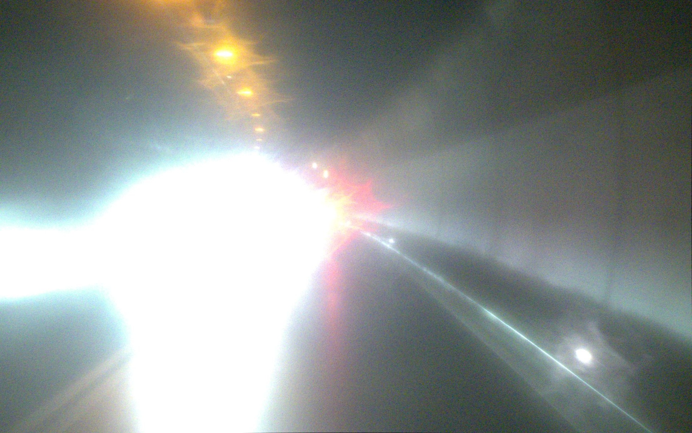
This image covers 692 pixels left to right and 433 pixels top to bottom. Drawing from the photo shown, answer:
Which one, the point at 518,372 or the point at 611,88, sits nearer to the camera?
the point at 518,372

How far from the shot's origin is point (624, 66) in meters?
14.3

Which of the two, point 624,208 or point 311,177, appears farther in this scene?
point 311,177

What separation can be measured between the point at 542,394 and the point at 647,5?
4.90 m

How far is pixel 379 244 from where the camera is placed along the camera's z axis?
97.1 ft

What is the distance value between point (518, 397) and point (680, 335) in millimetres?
2063

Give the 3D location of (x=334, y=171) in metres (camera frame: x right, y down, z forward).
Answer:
(-0.21, -0.97, 29.53)

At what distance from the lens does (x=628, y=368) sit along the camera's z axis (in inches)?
369

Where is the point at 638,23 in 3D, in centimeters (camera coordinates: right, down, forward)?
(309, -197, 1296)

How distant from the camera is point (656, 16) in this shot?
12.4 metres

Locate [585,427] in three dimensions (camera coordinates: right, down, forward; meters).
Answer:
(1.59, 1.40, 8.11)

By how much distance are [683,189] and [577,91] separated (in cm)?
482

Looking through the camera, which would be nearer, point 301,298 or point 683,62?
point 683,62

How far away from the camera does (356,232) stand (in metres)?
29.6

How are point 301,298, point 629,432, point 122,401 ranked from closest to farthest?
point 629,432
point 122,401
point 301,298

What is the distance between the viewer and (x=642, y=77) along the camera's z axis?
13780 mm

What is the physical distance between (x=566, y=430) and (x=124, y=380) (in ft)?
12.6

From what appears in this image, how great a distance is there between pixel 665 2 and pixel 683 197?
6.33 feet

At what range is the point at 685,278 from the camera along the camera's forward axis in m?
11.9

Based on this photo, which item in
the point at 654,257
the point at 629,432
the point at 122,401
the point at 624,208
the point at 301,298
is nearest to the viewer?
the point at 629,432

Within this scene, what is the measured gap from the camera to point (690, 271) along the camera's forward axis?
1161 centimetres

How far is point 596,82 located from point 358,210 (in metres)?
14.1

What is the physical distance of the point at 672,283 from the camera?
11.7 metres
